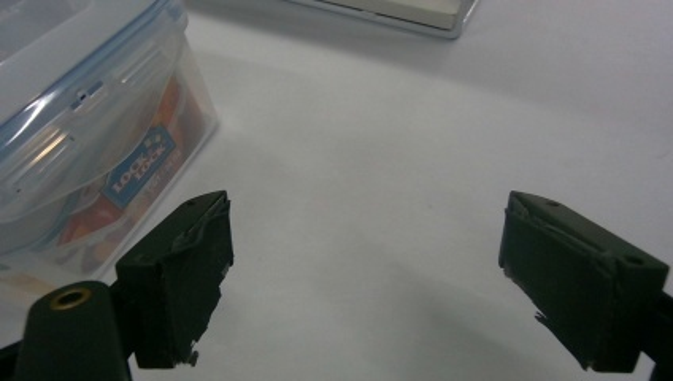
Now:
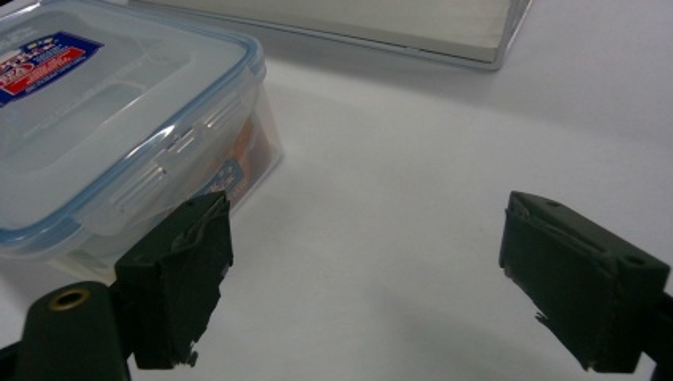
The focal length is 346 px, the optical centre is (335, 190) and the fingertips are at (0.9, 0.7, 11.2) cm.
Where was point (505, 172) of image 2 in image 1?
[471, 151]
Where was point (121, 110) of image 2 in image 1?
[6, 60]
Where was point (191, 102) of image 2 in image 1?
[97, 50]
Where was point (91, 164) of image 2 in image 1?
out of view
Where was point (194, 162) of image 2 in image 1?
[110, 128]
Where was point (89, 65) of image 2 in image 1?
out of view
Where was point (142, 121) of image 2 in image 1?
[32, 73]
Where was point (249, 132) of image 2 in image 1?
[176, 94]
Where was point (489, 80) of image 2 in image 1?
[447, 49]
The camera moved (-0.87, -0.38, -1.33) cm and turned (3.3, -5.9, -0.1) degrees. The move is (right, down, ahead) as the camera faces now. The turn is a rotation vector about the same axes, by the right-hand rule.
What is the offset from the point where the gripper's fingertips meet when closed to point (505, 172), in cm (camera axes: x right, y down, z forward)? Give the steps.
In image 1: (471, 151)
Lens distortion: small
Without the rotation = (471, 151) rotated by (-3.3, 5.9, 0.1) degrees = (513, 170)
Parallax in x = 513 - 505 = 8 px, too small to triangulate
Estimated depth ~ 18.1 cm
Right of the camera = (x - centre x) * depth / focal length = (505 - 335) * 18.1 / 346 = 8.9 cm
Down from the camera = (y - centre y) * depth / focal length = (172 - 190) * 18.1 / 346 = -0.9 cm
From the fingertips = (right, down, depth) - fingertips = (8.9, -0.9, 18.1) - (0.9, 0.7, 11.2) = (8.0, -1.6, 6.9) cm
Would the fingertips close on that exact spot? no
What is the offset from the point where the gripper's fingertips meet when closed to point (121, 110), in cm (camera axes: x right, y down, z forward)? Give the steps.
In image 1: (6, 60)
Lens distortion: small
Without the rotation = (6, 60) rotated by (-3.3, 5.9, 0.1) degrees = (73, 92)
Parallax in x = 73 - 121 = -48 px
Pixels from centre = 73 - 335 = -262 px
Depth = (focal length * move right - pixels from centre * move ahead) / parallax = (346 * (-0.87) - (-262) * (-1.33)) / (-48) = (-301.02 - 348.46) / (-48) = -649.48 / (-48) = 13.5 cm
Right of the camera = (x - centre x) * depth / focal length = (121 - 335) * 13.5 / 346 = -8.3 cm
Down from the camera = (y - centre y) * depth / focal length = (110 - 190) * 13.5 / 346 = -3.1 cm
From the fingertips = (right, down, depth) - fingertips = (-8.3, -3.1, 13.5) - (0.9, 0.7, 11.2) = (-9.2, -3.8, 2.3) cm
Would the fingertips close on that exact spot? no
